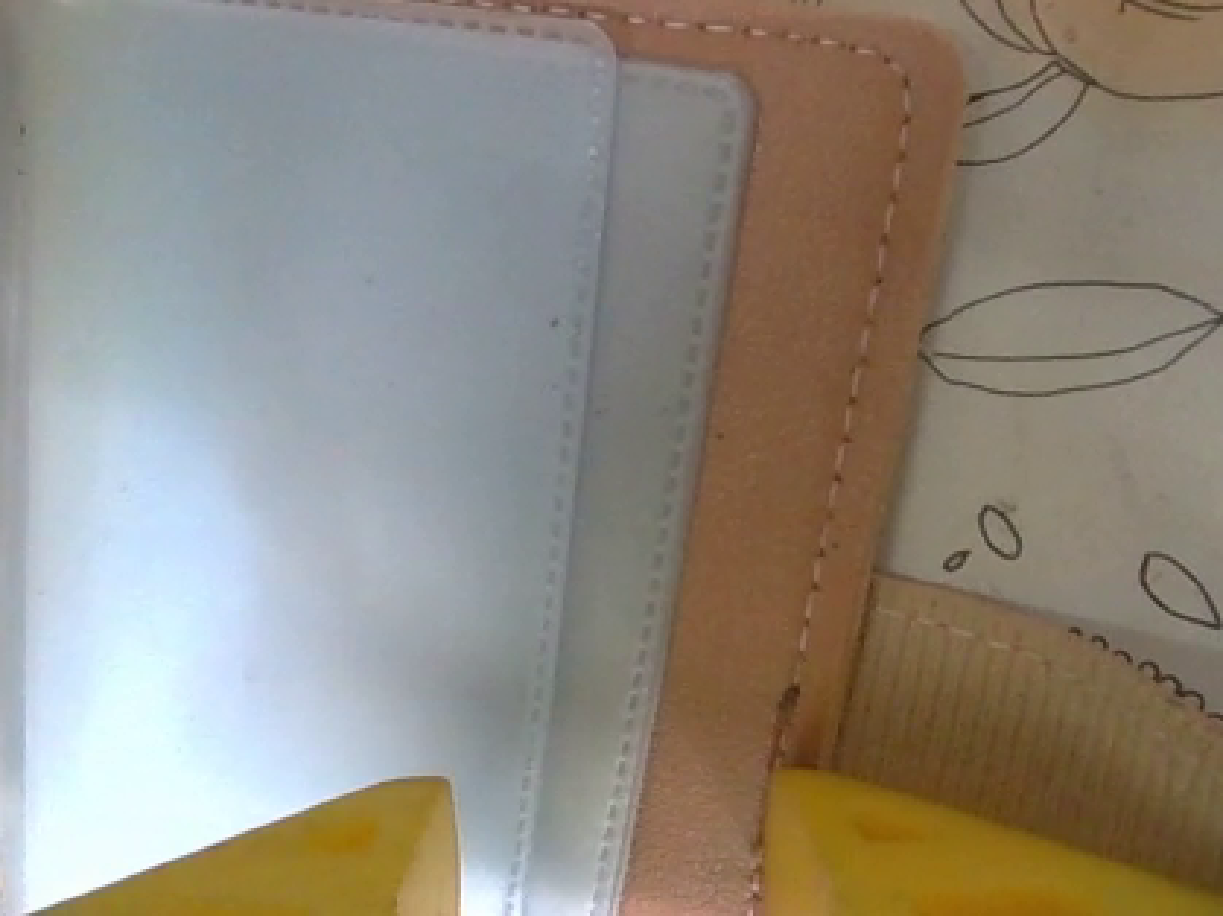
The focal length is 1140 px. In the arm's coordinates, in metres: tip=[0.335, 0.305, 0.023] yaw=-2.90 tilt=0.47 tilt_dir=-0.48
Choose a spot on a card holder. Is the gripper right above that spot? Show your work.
Card holder: pixel (809, 278)
Where the gripper would land: (633, 800)
Gap right in the image ~ 0.015 m
Gap up in the image ~ 0.045 m
Image right, in the arm's axes = (cos(yaw), sin(yaw)) = (cos(-2.90), sin(-2.90)) = (-0.971, -0.239)
Image up, in the arm's axes = (-sin(yaw), cos(yaw)) = (0.239, -0.971)
Move = gap right * image right + gap up * image up = 0.015 * (-0.971, -0.239) + 0.045 * (0.239, -0.971) = (-0.004, -0.047) m
Goal = tip + move = (0.335, 0.305) + (-0.004, -0.047) = (0.331, 0.258) m
Distance to move = sqrt((-0.004)**2 + (-0.047)**2) = 0.047 m
Lined up (within 0.02 m)? 0.047 >= 0.02, so no
